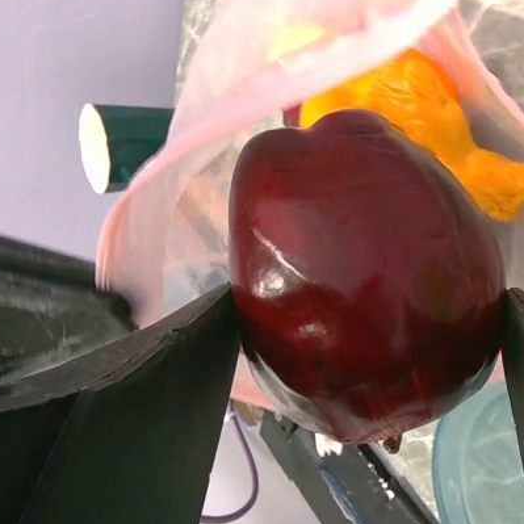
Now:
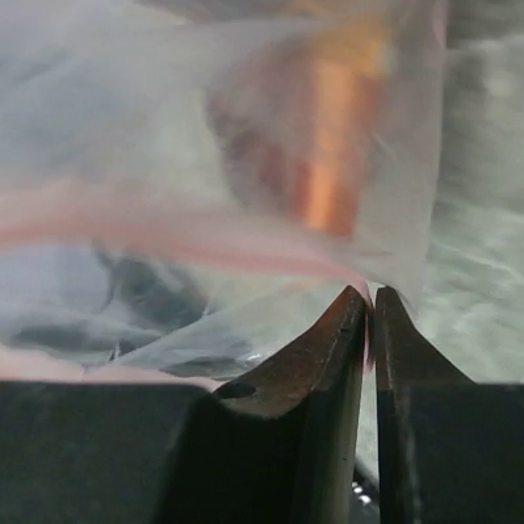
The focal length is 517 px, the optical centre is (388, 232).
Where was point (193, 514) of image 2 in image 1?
on the gripper
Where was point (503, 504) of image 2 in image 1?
on the gripper
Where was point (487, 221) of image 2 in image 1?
hidden
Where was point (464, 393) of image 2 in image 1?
on the gripper
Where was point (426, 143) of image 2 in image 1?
hidden
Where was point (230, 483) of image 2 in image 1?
on the gripper
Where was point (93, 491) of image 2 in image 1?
on the gripper
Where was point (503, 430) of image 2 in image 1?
on the gripper
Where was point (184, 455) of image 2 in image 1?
on the gripper
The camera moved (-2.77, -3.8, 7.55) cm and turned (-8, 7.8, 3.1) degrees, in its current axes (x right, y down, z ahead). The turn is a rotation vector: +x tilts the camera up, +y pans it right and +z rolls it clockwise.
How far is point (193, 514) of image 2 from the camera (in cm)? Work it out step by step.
In image 1: it moves with the camera, so can't triangulate
Estimated depth ≈ 3.2 cm
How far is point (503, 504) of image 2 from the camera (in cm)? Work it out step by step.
In image 1: it moves with the camera, so can't triangulate
Estimated depth ≈ 2.9 cm
